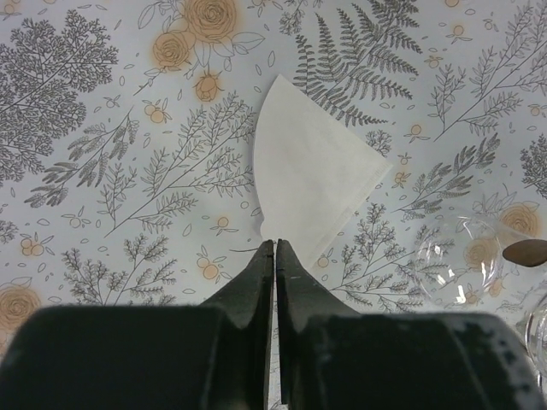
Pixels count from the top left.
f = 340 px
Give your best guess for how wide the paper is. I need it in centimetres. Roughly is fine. I'd say 10cm.
